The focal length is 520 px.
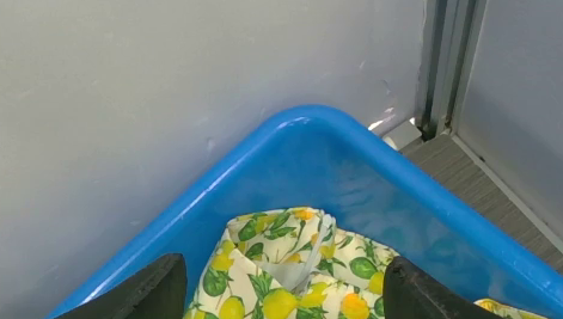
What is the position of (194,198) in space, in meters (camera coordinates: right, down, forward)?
(-0.057, 0.026, 0.338)

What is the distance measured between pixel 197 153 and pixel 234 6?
11.1 cm

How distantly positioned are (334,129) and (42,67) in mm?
177

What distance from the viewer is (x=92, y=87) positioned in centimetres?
27.8

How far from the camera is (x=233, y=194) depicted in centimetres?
35.8

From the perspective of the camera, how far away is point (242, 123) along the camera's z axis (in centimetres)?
36.9

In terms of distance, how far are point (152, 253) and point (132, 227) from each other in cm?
5.6

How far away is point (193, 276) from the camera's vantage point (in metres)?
0.364

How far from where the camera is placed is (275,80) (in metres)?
0.357

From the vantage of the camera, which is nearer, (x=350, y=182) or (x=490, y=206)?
(x=350, y=182)

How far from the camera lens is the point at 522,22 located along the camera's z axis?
347mm

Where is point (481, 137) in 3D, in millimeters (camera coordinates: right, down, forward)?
(178, -19, 460)

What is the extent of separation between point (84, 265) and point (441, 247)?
0.833ft

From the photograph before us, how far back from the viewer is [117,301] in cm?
10.4

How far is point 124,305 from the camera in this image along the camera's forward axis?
10.2 centimetres

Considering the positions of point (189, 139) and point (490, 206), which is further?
point (490, 206)

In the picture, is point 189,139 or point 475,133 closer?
point 189,139
